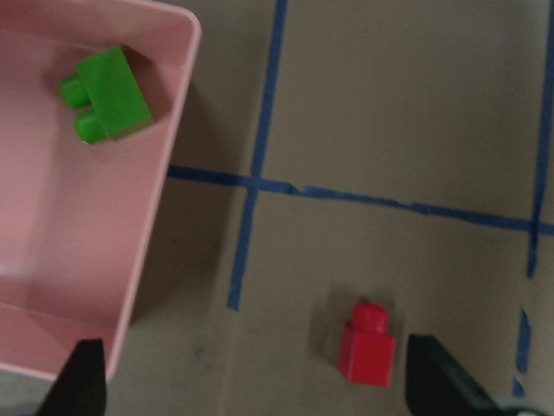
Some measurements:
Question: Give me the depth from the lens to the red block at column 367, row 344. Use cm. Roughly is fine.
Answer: 38 cm from the camera.

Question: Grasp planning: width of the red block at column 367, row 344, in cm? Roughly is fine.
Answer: About 4 cm, judging by the image.

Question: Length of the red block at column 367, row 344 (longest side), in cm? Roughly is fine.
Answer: About 6 cm, I think.

